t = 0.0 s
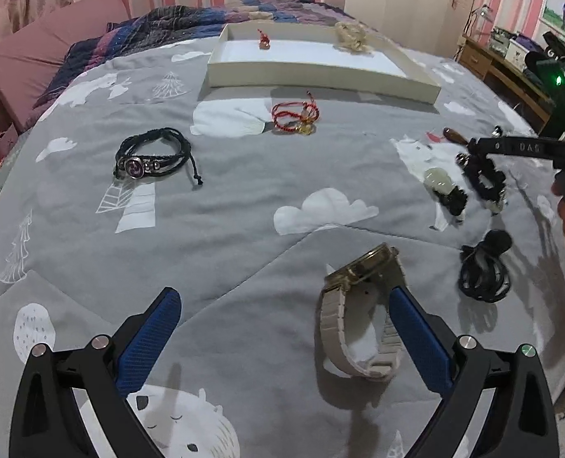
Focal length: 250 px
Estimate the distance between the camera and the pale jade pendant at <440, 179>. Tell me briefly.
Looks like 207 mm.
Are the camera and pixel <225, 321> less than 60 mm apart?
No
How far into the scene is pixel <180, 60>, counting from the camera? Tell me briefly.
Around 333 mm.
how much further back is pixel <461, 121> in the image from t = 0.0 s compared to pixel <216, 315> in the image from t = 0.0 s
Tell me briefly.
I'd say 153 mm.
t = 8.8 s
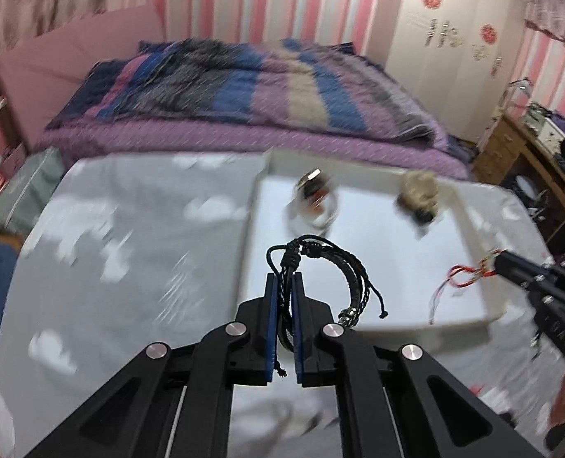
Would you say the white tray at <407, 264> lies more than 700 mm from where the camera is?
No
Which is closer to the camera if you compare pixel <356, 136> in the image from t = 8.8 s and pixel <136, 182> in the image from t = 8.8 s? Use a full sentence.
The nearer one is pixel <136, 182> in the image from t = 8.8 s.
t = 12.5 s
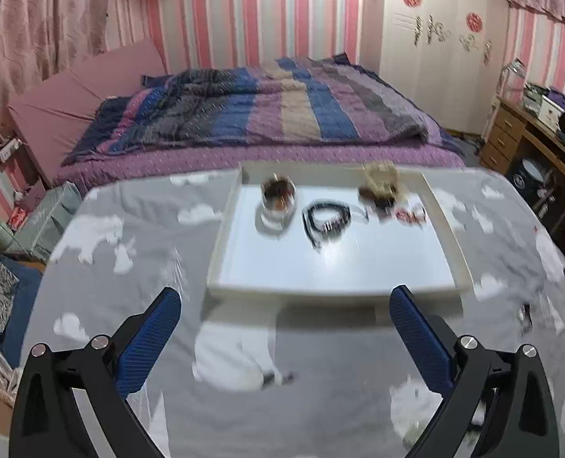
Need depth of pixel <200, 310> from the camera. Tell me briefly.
About 280 mm.
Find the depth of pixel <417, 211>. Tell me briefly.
Its depth is about 390 mm.
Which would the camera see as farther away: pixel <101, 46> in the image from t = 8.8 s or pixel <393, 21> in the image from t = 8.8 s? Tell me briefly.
Farther: pixel <393, 21> in the image from t = 8.8 s
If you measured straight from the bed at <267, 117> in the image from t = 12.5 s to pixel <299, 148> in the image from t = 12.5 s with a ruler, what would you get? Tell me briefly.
About 269 mm.
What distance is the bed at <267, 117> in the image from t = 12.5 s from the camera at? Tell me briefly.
Roughly 1142 mm.
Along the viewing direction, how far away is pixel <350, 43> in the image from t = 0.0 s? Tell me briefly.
The depth is 380 mm.
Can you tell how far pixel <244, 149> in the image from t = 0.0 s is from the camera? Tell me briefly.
218 mm or so.
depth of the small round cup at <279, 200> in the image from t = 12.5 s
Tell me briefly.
Around 394 mm.
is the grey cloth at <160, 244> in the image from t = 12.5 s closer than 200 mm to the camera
No
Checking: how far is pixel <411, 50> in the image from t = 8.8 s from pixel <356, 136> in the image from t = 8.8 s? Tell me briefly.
My estimate is 1615 mm.
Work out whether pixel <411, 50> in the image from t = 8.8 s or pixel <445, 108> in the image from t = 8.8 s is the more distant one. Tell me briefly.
It's pixel <445, 108> in the image from t = 8.8 s.
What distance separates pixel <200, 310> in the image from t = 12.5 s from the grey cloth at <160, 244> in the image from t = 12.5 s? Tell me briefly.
roughly 126 mm
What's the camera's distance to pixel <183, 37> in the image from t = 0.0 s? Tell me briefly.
1016 mm or so.
